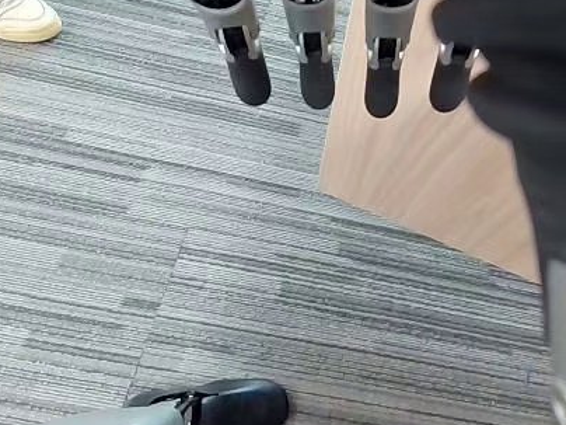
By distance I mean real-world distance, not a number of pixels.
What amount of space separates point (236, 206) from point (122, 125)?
0.218 meters

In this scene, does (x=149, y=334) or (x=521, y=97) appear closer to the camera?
(x=521, y=97)

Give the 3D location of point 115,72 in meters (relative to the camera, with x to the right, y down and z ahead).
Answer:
(-0.263, -0.224, 0.726)

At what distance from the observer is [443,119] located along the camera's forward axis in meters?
0.360

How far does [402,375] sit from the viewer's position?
1.751 ft

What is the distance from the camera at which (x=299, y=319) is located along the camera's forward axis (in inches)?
22.13

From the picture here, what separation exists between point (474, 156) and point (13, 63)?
70.4cm

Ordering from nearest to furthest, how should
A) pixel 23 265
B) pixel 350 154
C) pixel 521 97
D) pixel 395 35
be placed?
pixel 521 97 → pixel 395 35 → pixel 350 154 → pixel 23 265

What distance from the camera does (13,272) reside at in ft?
1.911

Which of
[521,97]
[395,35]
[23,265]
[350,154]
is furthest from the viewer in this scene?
[23,265]

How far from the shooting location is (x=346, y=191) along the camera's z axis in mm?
564

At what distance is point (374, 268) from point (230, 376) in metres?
0.226

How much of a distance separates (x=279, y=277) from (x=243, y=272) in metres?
0.048

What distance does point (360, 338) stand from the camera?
1.810 feet

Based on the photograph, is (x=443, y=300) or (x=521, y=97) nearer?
(x=521, y=97)

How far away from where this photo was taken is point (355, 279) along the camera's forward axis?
584mm

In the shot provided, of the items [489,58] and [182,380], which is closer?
[489,58]

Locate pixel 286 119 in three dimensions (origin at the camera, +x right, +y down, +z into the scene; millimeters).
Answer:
(7, -148, 697)

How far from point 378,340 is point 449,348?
91 millimetres

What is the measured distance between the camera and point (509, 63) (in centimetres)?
5.7

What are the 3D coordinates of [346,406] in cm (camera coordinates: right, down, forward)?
(7.6, 22.7, 52.0)

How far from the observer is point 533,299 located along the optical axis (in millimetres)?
576

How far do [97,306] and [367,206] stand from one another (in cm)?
35.6
